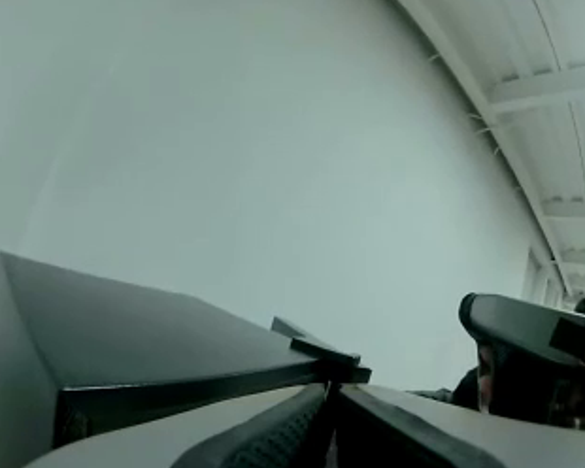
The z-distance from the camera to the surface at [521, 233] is 234.0 centimetres.
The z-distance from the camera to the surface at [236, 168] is 91.6 centimetres.
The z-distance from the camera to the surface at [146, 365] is 18.7 centimetres.
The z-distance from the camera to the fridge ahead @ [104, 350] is 18.3 centimetres.
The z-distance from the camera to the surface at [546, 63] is 117.9 centimetres.
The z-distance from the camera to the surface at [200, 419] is 7.9 centimetres.
